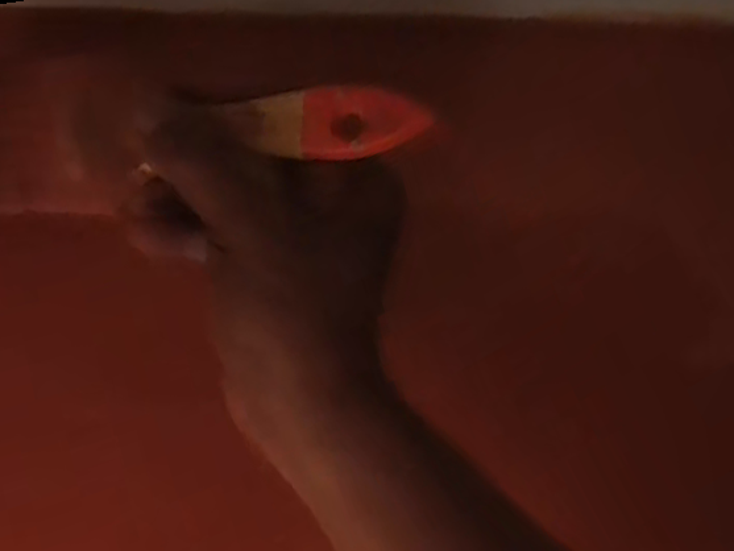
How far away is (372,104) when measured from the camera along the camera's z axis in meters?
0.299

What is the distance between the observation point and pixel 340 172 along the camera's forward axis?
308 millimetres

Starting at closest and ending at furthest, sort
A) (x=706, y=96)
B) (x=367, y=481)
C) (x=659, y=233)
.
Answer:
(x=367, y=481), (x=706, y=96), (x=659, y=233)

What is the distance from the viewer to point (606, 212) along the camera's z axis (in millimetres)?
557

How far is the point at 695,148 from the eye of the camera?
49.0 cm

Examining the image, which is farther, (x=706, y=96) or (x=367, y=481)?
(x=706, y=96)

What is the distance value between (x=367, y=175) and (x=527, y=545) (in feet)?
0.464

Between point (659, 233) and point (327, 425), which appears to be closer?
point (327, 425)

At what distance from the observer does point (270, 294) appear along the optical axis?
0.954 ft

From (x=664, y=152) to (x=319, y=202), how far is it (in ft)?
0.929

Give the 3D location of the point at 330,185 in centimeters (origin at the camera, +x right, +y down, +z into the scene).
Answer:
(-1.3, -3.3, 30.7)

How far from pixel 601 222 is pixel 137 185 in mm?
341

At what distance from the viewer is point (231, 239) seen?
0.294 m

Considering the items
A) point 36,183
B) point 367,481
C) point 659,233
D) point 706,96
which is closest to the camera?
point 367,481

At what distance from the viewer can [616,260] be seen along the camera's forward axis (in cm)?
56.9

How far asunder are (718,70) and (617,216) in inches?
4.72

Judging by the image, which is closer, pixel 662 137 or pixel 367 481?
pixel 367 481

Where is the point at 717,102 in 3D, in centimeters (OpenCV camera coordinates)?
(18.9, -9.4, 46.9)

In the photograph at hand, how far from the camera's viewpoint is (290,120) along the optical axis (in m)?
0.305

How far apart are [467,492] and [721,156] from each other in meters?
0.282

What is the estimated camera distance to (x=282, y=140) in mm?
305

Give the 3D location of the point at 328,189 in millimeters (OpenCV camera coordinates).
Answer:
(-14, -31, 306)

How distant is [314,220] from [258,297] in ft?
0.111
